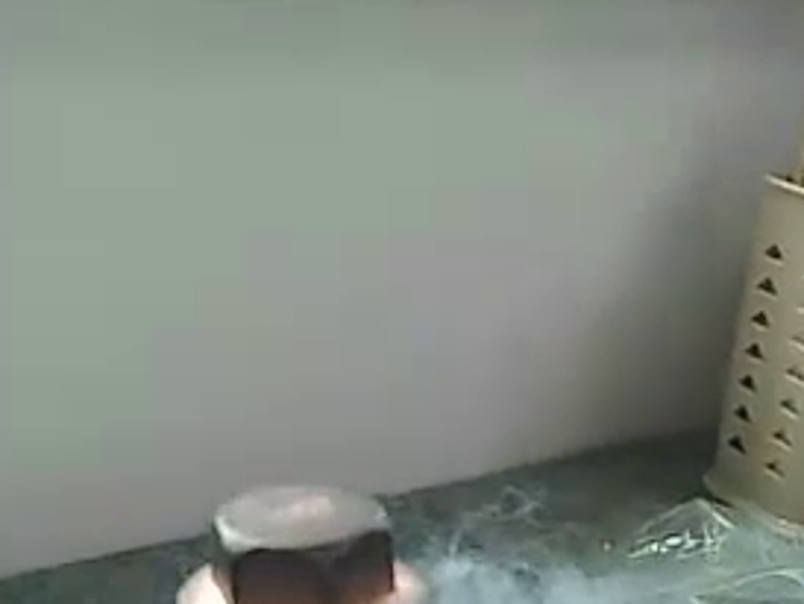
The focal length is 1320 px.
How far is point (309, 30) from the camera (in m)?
0.504
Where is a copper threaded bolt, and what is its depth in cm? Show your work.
Location: (303, 552)
Edges: (215, 555), (394, 555)
Apparent span = 394 - 215 = 179 px
True span ≈ 1.5 cm
Distance from the camera = focal length * true span / apparent span = 1320 * 1.5 / 179 = 11.1 cm
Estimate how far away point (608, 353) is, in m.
0.662
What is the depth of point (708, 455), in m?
0.692
